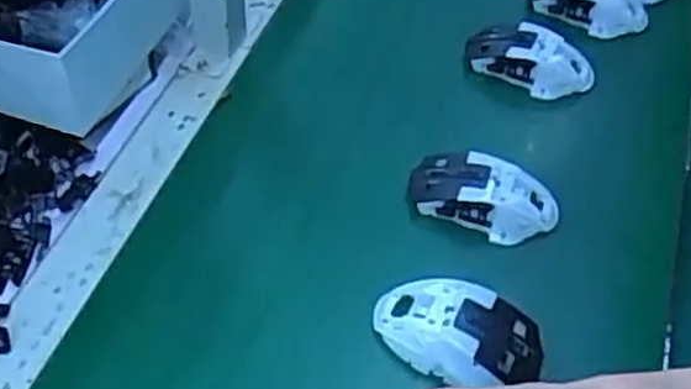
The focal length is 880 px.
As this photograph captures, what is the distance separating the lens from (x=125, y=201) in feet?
2.341

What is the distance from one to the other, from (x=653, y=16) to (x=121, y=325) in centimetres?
58.6

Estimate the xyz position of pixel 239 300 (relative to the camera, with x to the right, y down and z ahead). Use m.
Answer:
(-0.081, 0.081, 0.684)

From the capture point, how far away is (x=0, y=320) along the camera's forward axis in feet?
2.097

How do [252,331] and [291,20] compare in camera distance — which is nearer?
[252,331]

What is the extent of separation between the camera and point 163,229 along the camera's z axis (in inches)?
27.32

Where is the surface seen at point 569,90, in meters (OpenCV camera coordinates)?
(0.199, -0.093, 0.793)

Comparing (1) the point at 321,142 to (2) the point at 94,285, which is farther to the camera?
(1) the point at 321,142

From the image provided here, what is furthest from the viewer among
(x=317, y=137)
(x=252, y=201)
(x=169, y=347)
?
(x=317, y=137)

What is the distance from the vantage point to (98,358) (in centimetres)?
63.1

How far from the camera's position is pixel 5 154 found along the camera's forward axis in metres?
0.683

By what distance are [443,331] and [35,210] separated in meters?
0.332

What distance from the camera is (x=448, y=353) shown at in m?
0.603

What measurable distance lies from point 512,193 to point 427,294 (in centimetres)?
11.2

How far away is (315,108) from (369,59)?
0.088 metres

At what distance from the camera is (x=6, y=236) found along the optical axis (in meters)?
0.656

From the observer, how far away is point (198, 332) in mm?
666

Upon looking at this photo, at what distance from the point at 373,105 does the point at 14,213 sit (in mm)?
354

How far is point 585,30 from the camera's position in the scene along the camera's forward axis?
0.842 metres

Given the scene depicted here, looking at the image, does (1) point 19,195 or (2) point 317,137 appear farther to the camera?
(2) point 317,137

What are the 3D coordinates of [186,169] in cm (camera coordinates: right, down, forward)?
(-13.2, -2.1, 73.2)

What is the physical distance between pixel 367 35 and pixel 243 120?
188mm

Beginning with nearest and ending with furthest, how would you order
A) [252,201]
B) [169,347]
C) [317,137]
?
[169,347], [252,201], [317,137]
